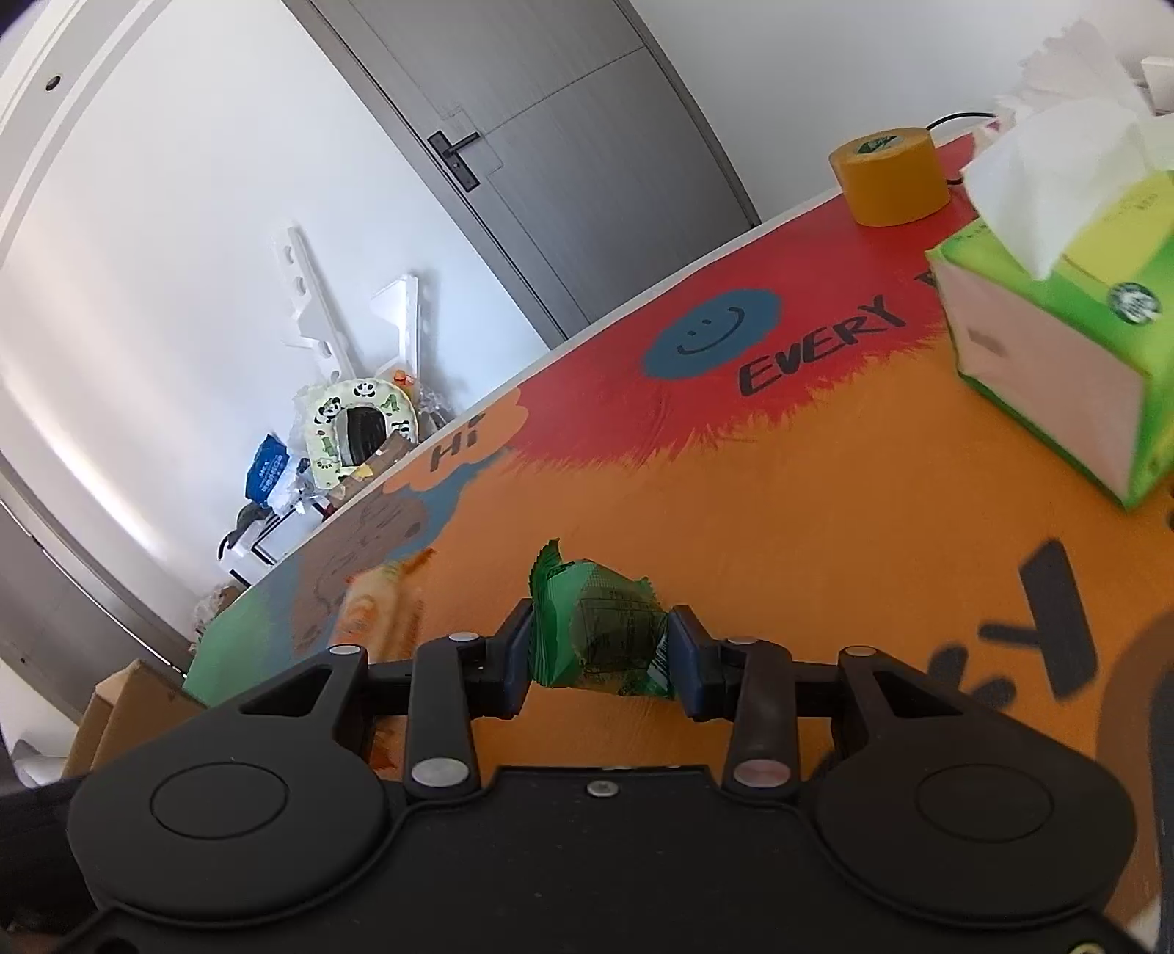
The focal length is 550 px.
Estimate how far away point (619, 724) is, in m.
0.167
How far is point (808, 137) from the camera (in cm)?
99.3
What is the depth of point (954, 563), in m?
0.138
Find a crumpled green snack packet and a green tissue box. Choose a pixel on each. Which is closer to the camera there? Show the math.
Crumpled green snack packet: at (599, 632), depth ≈ 12.8 cm
Green tissue box: at (1065, 353), depth ≈ 10.6 cm
Depths: 10.6 < 12.8
Closer: green tissue box
